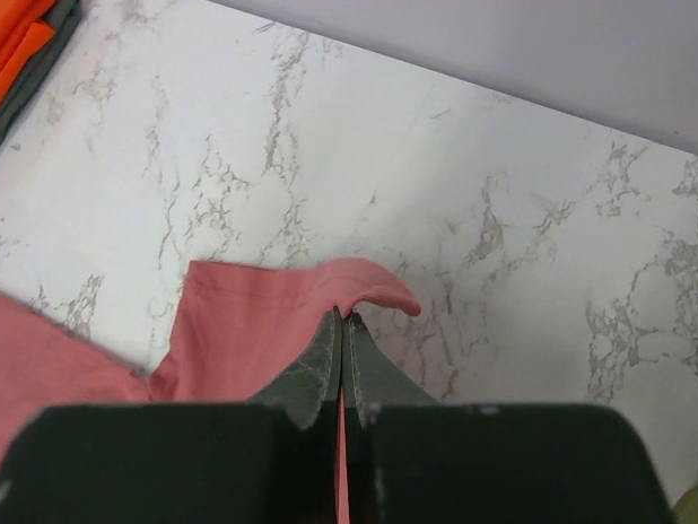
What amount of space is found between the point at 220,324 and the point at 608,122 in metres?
0.254

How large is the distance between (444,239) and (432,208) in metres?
0.021

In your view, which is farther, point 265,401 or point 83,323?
point 83,323

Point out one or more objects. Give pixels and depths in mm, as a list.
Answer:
- orange shirt (16, 35): 340 mm

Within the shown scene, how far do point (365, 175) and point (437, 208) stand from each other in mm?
50

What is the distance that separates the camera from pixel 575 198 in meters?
0.238

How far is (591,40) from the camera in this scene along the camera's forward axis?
9.94 inches

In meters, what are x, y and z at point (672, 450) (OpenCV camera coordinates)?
(0.149, 0.087, 0.201)

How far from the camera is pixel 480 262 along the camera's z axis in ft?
0.796

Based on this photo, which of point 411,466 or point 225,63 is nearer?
point 411,466

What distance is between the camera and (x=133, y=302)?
0.292 meters

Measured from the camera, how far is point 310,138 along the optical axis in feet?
0.949

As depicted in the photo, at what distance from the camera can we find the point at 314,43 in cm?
30.7

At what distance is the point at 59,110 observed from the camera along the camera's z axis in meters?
0.355

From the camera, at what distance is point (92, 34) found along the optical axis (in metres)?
0.367

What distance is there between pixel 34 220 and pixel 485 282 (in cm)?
32.9

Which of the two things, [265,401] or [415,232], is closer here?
[265,401]

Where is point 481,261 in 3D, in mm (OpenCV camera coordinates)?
(73, 0, 243)
